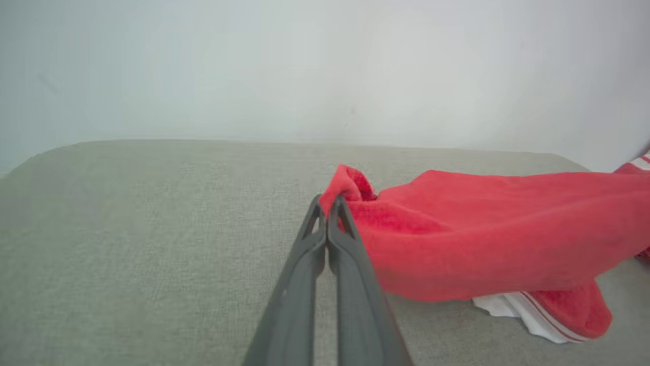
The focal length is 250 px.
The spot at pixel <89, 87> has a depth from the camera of 16.8 inches.
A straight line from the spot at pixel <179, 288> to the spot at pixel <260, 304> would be 2.4 inches long.
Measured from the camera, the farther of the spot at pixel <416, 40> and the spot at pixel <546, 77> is the spot at pixel <546, 77>.
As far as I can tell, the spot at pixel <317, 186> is 11.4 inches from the camera.
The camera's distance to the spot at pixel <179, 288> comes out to 7.0 inches.
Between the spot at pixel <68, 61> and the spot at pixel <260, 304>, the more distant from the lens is the spot at pixel <68, 61>.
